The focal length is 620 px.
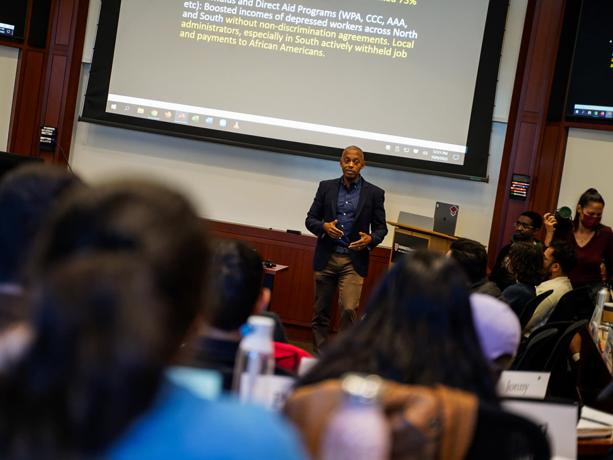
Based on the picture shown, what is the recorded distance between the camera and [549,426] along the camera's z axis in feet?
5.40

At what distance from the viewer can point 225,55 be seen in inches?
250

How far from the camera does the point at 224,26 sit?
6318 mm

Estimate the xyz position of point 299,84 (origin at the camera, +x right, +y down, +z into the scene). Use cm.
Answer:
(-7, -147, 631)

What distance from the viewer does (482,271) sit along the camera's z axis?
304 cm

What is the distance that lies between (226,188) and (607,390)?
206 inches

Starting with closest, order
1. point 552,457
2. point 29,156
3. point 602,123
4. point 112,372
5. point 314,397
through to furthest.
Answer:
point 112,372, point 314,397, point 552,457, point 29,156, point 602,123

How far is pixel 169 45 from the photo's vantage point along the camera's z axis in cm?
636

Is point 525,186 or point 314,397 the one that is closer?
point 314,397

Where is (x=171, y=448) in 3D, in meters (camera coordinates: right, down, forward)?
(-0.15, 0.24, 0.68)

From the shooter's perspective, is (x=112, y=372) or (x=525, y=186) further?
(x=525, y=186)

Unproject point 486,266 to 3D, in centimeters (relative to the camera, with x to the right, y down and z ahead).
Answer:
(88, 18, 305)

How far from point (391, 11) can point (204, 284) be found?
5964 millimetres

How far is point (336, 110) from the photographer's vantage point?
6.28 m

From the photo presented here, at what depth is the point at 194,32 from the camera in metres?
6.35

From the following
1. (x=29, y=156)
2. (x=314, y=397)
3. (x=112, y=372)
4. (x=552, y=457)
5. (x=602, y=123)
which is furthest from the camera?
(x=602, y=123)

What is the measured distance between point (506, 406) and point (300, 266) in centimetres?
464

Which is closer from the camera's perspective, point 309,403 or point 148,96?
point 309,403

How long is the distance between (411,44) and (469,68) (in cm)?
63

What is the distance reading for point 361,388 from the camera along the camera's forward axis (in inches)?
33.3

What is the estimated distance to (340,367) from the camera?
1.22 m

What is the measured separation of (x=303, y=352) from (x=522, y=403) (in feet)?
2.20

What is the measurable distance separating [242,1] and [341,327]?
3414mm
